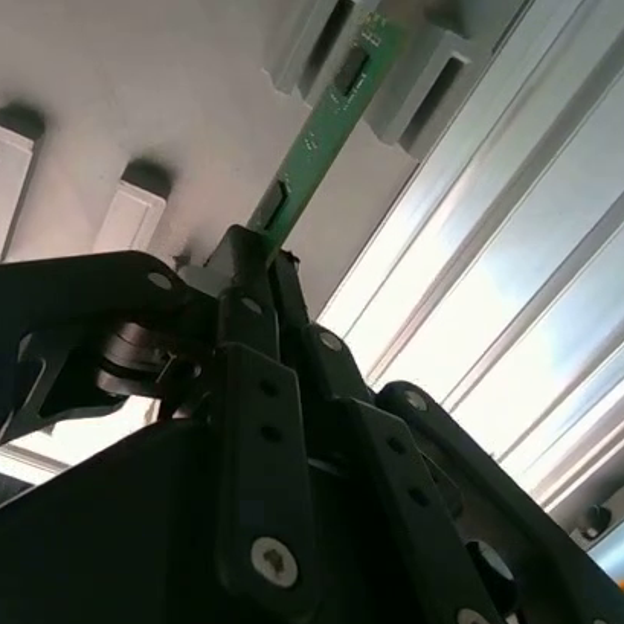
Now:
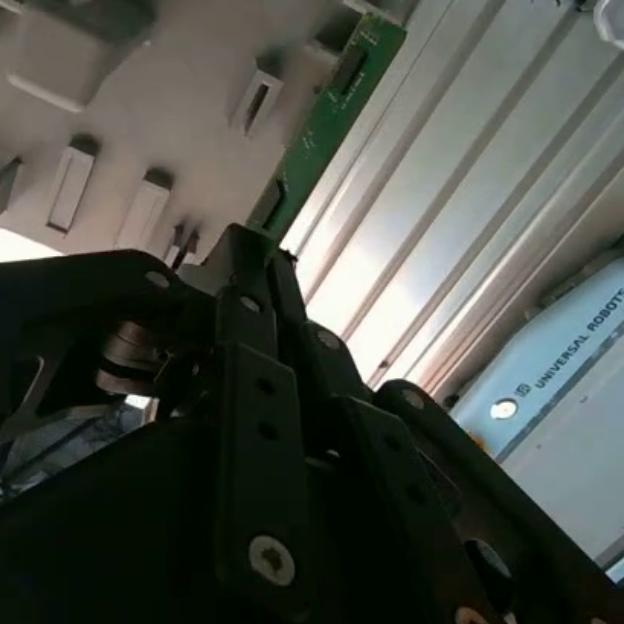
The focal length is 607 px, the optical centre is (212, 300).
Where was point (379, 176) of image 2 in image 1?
[519, 174]
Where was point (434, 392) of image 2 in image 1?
[562, 499]
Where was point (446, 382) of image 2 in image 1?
[582, 484]
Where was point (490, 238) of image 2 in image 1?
out of view
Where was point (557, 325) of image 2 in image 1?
out of view
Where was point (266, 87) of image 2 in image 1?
[346, 8]
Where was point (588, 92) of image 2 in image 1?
out of view
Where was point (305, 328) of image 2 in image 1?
on the gripper
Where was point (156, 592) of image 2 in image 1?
on the gripper
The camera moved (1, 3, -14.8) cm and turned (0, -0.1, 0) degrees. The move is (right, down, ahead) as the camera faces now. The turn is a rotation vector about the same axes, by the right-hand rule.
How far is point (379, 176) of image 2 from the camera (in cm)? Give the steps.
In image 1: (519, 174)
Lens distortion: small
Without the rotation = (519, 174) rotated by (0, 0.1, 0) degrees = (520, 174)
Disparity in x = 520 − 379 = 141 px
Pixels from centre = 520 − 212 = 308 px
Depth = (focal length × move right − pixels from centre × move ahead) / disparity = (607 × 1 − 308 × (-14.8)) / 141 = (607 − (-4558.4)) / 141 = 5165.4 / 141 = 36.6 cm
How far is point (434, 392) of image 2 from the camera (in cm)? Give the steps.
In image 1: (562, 499)
Lens distortion: small
Without the rotation = (562, 499) rotated by (0, 0.1, 0) degrees = (563, 499)
Disparity in x = 563 − 434 = 129 px
Pixels from centre = 563 − 212 = 351 px
Depth = (focal length × move right − pixels from centre × move ahead) / disparity = (607 × 1 − 351 × (-14.8)) / 129 = (607 − (-5194.8)) / 129 = 5801.8 / 129 = 45.0 cm
